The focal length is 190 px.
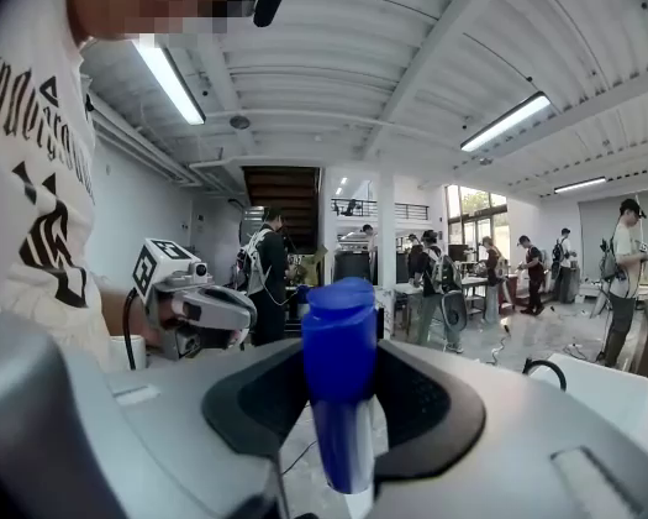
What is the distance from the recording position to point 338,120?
1984 mm

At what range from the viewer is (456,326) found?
6.194 feet

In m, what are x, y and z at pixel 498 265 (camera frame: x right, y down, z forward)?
(2.944, 0.127, 2.389)

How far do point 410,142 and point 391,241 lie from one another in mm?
1540

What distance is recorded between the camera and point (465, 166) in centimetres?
252.7

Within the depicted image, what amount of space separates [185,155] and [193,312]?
357.4 centimetres

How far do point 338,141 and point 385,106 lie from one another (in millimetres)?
922

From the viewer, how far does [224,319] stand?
22.0 cm

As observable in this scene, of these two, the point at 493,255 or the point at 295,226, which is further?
the point at 295,226

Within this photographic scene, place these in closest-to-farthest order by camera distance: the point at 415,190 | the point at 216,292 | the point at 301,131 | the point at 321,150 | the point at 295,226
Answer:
the point at 216,292
the point at 301,131
the point at 321,150
the point at 295,226
the point at 415,190

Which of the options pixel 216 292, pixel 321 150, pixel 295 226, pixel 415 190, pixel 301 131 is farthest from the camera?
pixel 415 190

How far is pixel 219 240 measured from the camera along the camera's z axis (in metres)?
4.742

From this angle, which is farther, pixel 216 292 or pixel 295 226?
pixel 295 226

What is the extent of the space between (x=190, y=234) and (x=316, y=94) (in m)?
3.595

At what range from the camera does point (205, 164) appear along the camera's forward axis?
8.017 feet

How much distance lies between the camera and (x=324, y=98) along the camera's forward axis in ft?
5.329

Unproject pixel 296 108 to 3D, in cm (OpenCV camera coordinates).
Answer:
(-35.3, -171.7, 177.0)

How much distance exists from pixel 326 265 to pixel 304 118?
2076 mm

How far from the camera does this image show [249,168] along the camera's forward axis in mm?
2932

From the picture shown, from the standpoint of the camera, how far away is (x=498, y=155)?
1872 millimetres

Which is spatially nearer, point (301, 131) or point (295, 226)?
point (301, 131)

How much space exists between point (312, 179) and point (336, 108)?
1.531 m

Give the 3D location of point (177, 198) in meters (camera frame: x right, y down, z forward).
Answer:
(-2.832, -1.121, 3.032)
